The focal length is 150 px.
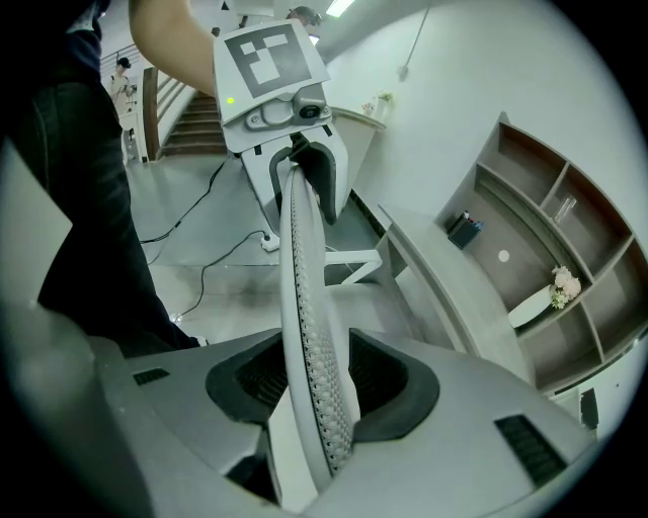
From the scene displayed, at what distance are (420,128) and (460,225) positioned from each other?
73.9cm

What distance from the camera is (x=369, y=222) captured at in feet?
4.164

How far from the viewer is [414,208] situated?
2.854ft

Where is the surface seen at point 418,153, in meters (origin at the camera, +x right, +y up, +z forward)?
(0.601, 0.665, 0.775)

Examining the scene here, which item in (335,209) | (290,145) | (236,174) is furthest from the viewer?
(236,174)

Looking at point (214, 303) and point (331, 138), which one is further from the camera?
point (214, 303)

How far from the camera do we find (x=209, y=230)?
0.768 m

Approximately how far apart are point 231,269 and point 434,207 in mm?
1141

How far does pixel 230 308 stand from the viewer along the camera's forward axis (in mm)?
786

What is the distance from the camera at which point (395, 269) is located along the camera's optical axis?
0.820 meters

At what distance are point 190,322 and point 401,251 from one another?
110.5cm

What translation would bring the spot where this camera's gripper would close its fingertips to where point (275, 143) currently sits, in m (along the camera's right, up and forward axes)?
(-0.038, 0.158, 0.011)

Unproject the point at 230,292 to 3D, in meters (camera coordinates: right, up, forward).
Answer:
(-0.570, -0.218, 0.822)

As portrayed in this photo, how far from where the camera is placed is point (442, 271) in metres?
0.373

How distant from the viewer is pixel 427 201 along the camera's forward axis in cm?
77.5

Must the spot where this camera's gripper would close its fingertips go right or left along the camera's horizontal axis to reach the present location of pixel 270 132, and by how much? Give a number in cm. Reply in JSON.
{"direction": "left", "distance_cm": 4.1}

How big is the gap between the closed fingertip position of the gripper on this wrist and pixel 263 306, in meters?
0.865

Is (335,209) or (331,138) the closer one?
(331,138)

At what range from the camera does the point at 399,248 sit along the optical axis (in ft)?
1.665

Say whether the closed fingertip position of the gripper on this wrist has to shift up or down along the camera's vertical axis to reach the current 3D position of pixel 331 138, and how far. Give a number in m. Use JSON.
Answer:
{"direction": "up", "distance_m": 0.176}

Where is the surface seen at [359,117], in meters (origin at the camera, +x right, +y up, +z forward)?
(0.209, 0.832, 0.712)

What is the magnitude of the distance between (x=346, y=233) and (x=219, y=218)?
874mm

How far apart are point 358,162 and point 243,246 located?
971mm

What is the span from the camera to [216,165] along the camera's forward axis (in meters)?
1.337

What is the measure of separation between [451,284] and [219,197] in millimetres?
1411

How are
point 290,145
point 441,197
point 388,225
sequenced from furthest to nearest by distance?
point 388,225
point 441,197
point 290,145

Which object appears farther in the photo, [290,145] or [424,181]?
[424,181]
